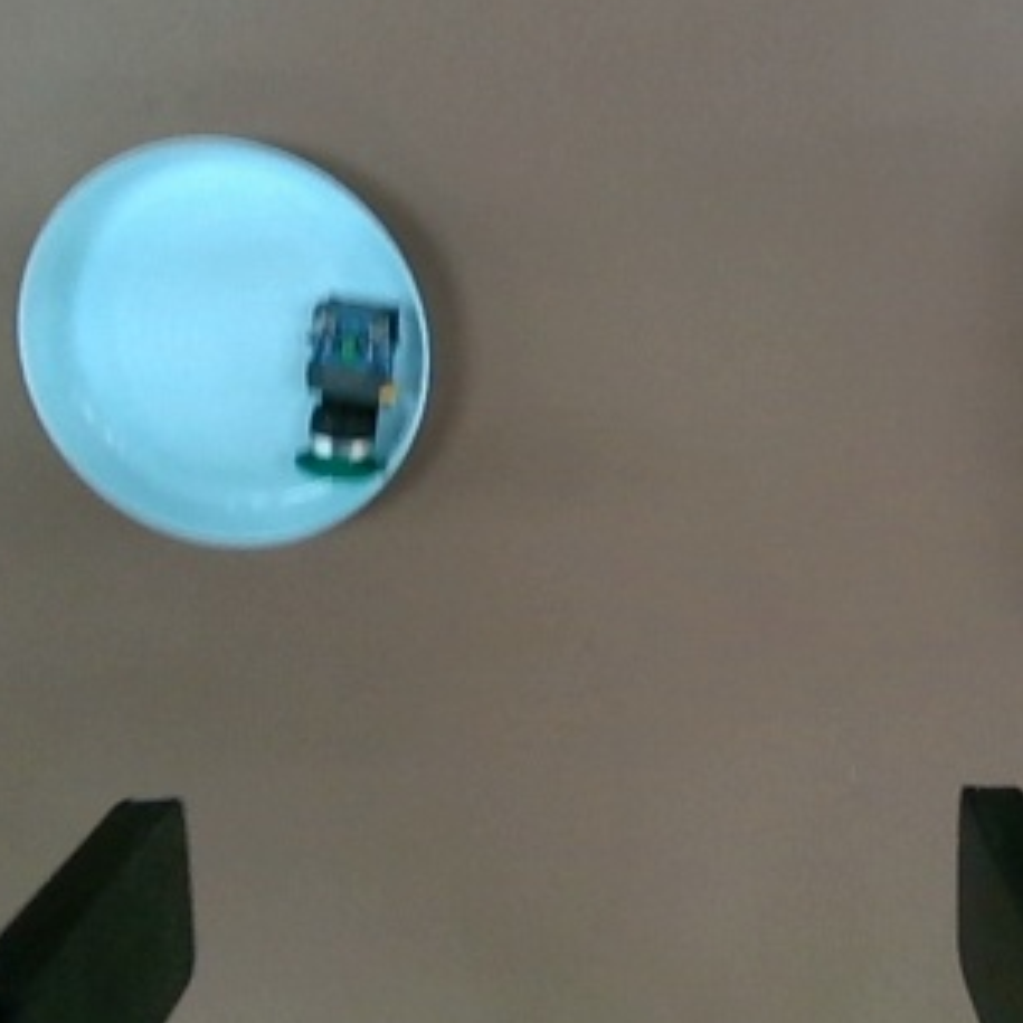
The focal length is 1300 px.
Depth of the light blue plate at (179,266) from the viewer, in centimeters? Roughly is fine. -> 58 cm
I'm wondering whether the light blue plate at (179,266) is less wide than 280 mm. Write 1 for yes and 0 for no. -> 1
